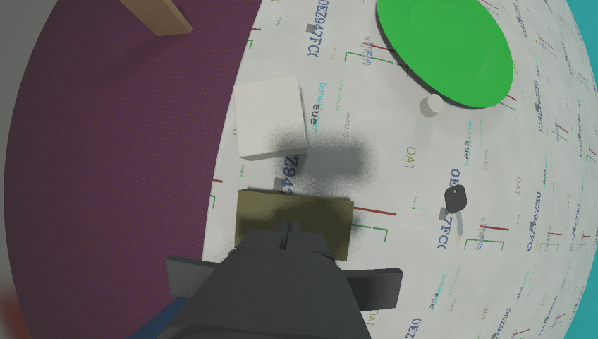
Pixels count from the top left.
From where the picture was taken, the plate at (451, 47) is about 193 millimetres away.
The Euclidean distance from the plate at (451, 47) to the cap at (431, 105) measures 95 millimetres.
The camera sees the block at (300, 210) at a depth of 172 millimetres.
The distance from the block at (300, 210) to the key at (456, 203) is 153 millimetres.
By my estimate, the surface at (87, 36) is 1299 millimetres from the camera.
Between the surface at (528, 154) and the surface at (135, 247), the greater distance from the camera belongs to the surface at (135, 247).
The depth of the cap at (431, 105) is 178 millimetres.
